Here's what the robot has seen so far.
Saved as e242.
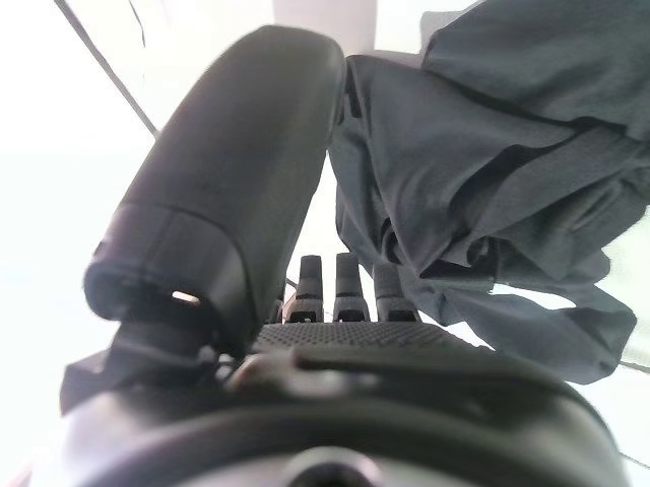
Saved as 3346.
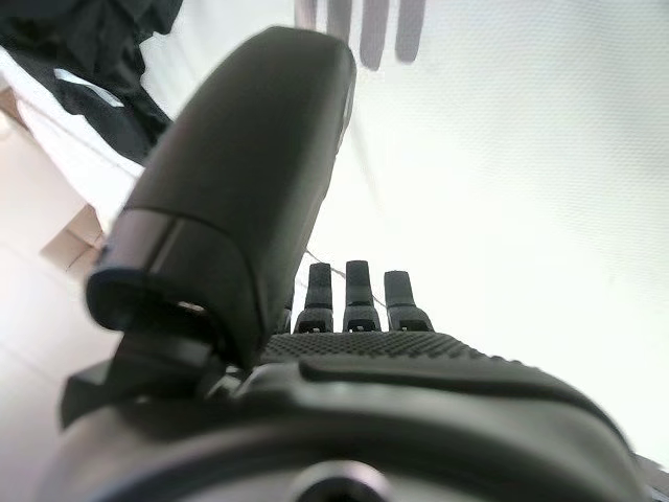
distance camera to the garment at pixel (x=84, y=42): 33.9 cm
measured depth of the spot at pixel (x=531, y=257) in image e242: 24.9 cm
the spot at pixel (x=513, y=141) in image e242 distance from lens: 21.4 cm
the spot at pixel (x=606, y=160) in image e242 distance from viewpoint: 19.2 cm
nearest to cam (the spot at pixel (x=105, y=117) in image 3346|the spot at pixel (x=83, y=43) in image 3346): the spot at pixel (x=83, y=43) in image 3346
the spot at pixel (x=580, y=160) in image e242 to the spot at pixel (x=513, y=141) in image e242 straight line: 4.1 cm
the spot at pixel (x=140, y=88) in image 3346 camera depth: 41.0 cm
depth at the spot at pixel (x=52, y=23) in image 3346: 32.8 cm
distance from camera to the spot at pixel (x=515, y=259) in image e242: 26.7 cm
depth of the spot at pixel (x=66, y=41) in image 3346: 34.0 cm
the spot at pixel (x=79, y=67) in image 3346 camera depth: 36.1 cm
